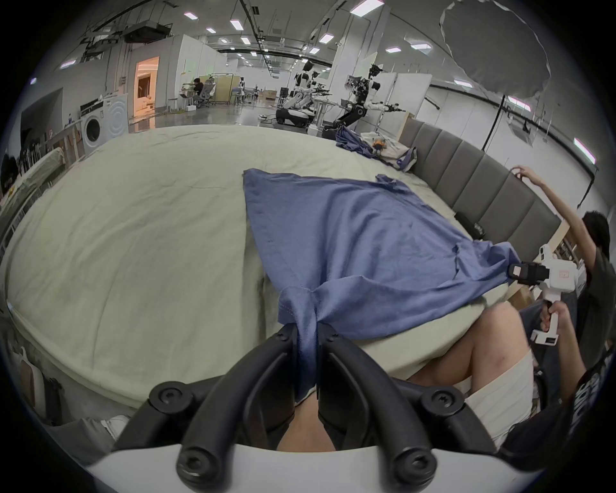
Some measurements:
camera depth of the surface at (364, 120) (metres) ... 3.223
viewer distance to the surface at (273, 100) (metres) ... 5.234
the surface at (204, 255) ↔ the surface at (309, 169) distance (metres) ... 0.417
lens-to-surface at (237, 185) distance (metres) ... 0.369
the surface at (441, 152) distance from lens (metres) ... 0.731
